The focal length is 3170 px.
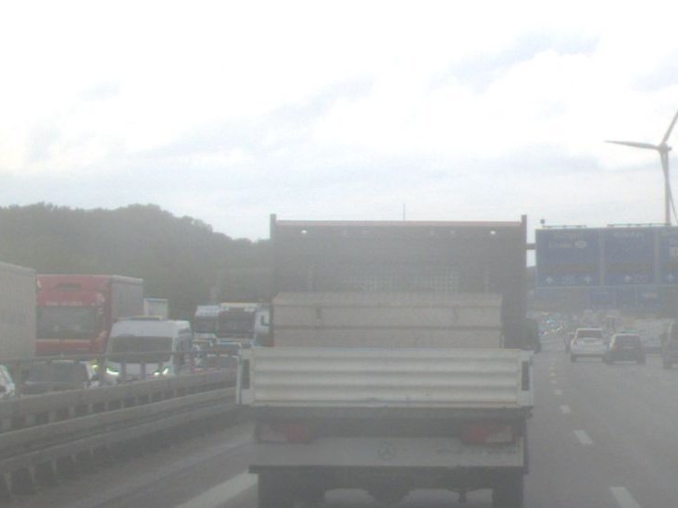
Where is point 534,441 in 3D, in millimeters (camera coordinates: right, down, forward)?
(1290, 1234, 20931)

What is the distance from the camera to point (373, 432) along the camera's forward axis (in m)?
23.6

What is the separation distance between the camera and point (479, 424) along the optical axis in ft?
68.9

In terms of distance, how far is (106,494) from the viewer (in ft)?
84.4

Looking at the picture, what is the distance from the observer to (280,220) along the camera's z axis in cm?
2327

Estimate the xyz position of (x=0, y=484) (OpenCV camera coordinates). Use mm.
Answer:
(-2602, 1766, 24594)

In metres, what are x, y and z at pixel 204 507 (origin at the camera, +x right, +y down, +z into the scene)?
(-1.08, 2.02, 25.43)

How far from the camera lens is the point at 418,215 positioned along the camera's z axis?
2347cm

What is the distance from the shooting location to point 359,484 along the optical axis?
21.1 meters

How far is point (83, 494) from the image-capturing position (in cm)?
2574

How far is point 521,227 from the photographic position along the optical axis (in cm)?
2340

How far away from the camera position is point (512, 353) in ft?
67.9
